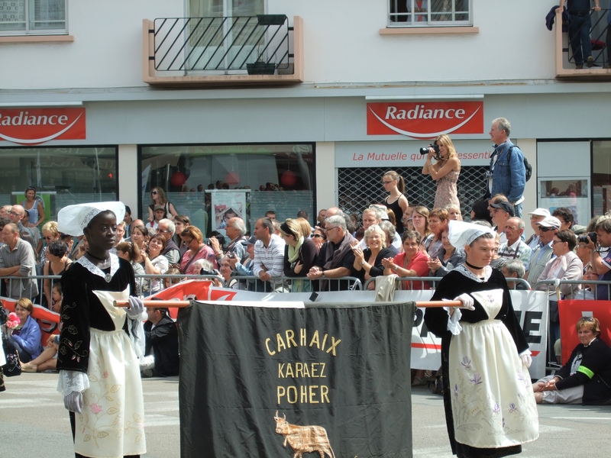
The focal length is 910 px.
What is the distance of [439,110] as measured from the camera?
18.0 m

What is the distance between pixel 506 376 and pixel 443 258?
4557mm

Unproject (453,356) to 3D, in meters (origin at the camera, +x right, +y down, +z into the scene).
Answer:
(0.99, 0.86, 6.12)

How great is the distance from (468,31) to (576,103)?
2557mm

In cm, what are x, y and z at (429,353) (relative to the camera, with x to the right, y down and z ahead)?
(139, 139, 1016)

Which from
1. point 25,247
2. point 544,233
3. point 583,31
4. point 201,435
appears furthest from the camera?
point 583,31

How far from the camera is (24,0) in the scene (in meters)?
19.1

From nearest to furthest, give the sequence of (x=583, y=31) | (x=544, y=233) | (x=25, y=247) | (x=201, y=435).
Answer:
(x=201, y=435), (x=544, y=233), (x=25, y=247), (x=583, y=31)

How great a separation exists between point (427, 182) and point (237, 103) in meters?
4.14

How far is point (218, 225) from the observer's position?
18.6 metres

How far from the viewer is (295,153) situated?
60.6 feet

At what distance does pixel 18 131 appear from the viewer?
61.7ft

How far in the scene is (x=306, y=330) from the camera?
5.70 metres

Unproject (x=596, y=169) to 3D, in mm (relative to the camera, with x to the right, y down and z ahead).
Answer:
(5753, -1169, 17953)

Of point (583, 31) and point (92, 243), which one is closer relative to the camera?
point (92, 243)

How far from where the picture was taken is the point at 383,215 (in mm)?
11750

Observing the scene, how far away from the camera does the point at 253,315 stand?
5.62 metres

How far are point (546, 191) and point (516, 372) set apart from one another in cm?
1239

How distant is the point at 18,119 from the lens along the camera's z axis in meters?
18.8

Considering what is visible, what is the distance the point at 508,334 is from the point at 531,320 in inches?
152

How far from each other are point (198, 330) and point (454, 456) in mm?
2638

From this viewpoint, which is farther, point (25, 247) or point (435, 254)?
point (25, 247)
